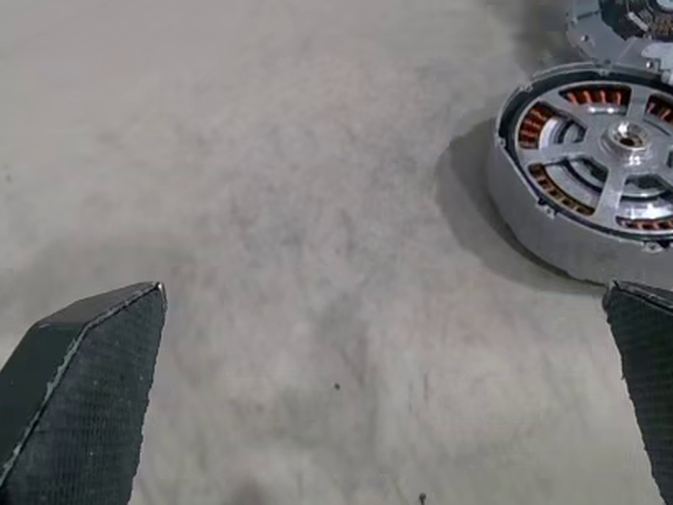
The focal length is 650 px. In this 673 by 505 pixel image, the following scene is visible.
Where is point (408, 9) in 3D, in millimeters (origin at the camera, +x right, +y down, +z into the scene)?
(35, -119, 314)

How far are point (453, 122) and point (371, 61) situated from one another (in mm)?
52

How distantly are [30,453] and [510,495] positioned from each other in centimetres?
14.8

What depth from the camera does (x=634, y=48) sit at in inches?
10.04

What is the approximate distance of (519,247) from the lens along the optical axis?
0.750 ft

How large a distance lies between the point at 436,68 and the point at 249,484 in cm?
19.4

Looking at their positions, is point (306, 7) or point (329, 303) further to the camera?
point (306, 7)

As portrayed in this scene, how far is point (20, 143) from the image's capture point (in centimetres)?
26.5

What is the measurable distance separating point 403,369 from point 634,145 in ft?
0.352

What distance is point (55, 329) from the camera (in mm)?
76

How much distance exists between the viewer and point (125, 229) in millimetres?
238

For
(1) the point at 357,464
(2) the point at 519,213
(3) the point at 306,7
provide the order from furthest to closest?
1. (3) the point at 306,7
2. (2) the point at 519,213
3. (1) the point at 357,464

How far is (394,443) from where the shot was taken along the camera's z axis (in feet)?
0.619

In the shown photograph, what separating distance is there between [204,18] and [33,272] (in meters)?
0.154

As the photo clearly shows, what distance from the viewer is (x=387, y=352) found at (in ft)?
0.676

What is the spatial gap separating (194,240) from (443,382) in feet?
0.331

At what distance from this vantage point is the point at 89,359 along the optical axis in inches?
2.97

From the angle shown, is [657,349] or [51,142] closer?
[657,349]

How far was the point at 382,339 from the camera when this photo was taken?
0.209m

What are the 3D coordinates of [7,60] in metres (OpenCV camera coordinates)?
(-0.154, -0.090, 0.298)

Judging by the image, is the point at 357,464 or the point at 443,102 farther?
the point at 443,102

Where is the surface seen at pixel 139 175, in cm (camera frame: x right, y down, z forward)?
(-7.7, -3.0, 25.4)

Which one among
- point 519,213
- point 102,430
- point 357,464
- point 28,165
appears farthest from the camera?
point 28,165
